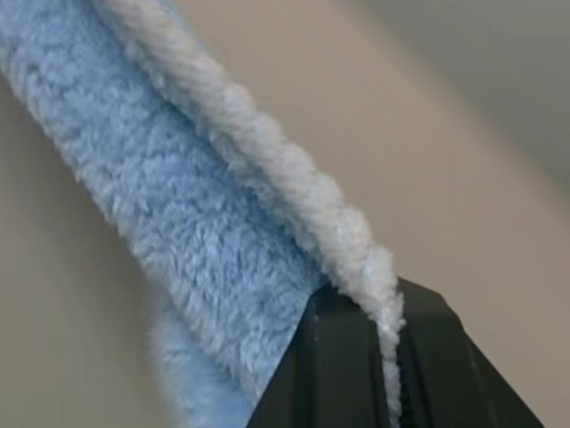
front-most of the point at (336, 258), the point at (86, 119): the point at (336, 258)
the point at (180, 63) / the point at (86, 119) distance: 2 cm
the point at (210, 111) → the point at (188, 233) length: 2 cm
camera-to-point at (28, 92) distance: 11 cm
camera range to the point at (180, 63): 10 cm
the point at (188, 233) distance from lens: 10 cm
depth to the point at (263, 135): 9 cm
